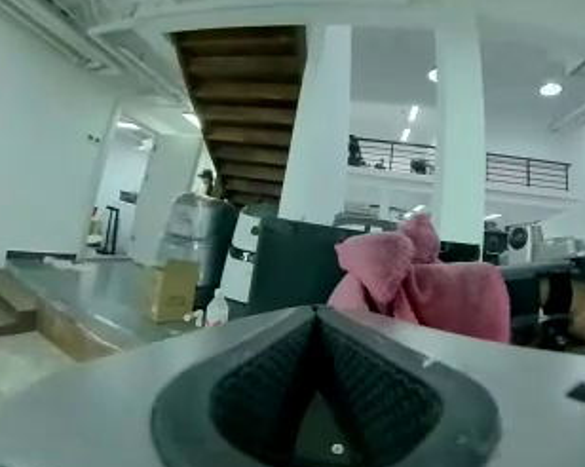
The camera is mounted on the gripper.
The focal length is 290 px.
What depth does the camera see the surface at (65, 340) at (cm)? 185.0 cm
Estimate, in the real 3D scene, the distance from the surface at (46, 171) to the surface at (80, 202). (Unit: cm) 63.0 cm
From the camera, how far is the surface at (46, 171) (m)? 2.613 m
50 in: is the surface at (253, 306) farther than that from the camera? no
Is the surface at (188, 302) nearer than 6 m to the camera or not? yes
